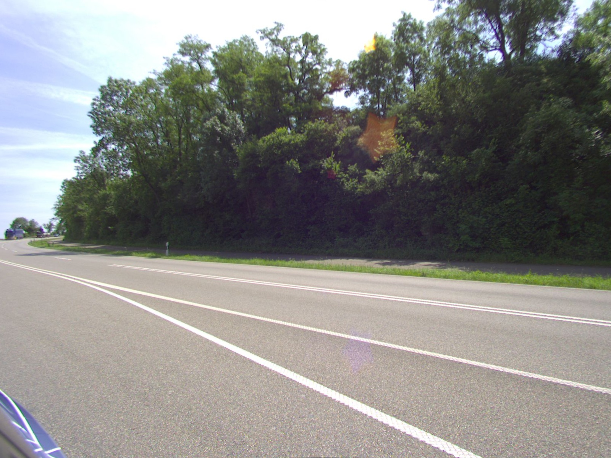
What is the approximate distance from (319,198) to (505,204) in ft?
41.5

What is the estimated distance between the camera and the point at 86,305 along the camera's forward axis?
9164 mm

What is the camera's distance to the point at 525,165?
17.4 meters

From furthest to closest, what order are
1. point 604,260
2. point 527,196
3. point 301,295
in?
point 527,196 → point 604,260 → point 301,295

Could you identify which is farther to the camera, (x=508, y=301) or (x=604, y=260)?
(x=604, y=260)

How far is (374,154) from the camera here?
83.8ft

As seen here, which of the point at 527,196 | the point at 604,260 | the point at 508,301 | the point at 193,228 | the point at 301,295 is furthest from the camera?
the point at 193,228

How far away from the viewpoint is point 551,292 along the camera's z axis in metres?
9.25

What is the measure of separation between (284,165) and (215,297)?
58.0 ft

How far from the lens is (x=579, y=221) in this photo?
1576cm

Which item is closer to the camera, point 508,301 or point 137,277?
point 508,301

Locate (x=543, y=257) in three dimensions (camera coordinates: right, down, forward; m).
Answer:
(10.86, 1.24, 16.84)

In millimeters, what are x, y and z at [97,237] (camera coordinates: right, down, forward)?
(-35798, 1504, 67551)

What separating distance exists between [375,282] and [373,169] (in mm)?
16738

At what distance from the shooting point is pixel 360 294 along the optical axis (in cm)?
985

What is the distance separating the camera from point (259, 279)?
13.7 meters

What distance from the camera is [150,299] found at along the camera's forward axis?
387 inches

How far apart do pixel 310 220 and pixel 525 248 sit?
567 inches

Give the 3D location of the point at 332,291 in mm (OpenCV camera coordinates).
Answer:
(730, 1660, 10335)

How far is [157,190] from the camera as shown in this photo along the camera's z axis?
1775 inches

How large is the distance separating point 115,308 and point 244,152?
20507 mm

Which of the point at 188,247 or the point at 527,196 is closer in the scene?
the point at 527,196

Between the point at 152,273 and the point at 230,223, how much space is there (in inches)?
642
